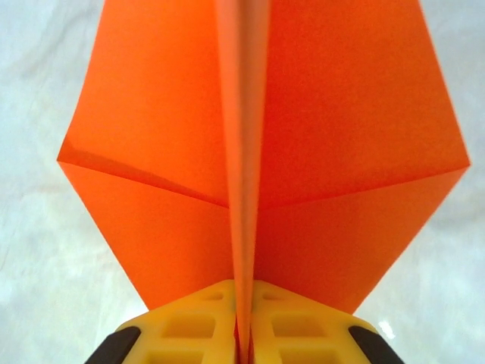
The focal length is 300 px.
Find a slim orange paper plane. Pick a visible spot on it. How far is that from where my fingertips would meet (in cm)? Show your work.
Where the fingertips would meet: at (243, 295), depth ~ 9.3 cm
Slim orange paper plane: at (273, 142), depth ~ 9.2 cm
Ahead = object depth - fingertip depth = 9.2 - 9.3 = -0.1 cm
Right of the fingertips ~ 0.9 cm
Down from the fingertips ~ -4.8 cm
Total distance = sqrt(ahead**2 + right**2 + down**2) = sqrt((-0.1)**2 + 0.9**2 + (-4.8)**2) = 4.9 cm
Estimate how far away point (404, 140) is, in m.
0.094
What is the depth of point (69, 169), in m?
0.095
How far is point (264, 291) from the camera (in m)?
0.081
